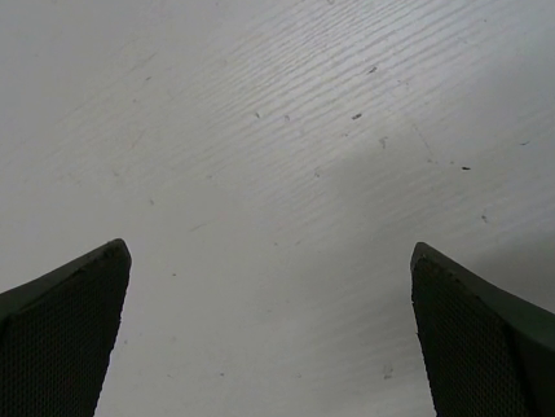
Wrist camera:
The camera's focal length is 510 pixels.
Point 487,365 closer than point 419,51?
Options: Yes | No
Answer: Yes
How far does the camera sit from point 452,416?
Options: 0.028 m | 0.111 m | 0.219 m | 0.056 m
Answer: 0.111 m
Depth of point 494,174 from the viewer?
Options: 0.476 m | 0.217 m
Answer: 0.217 m
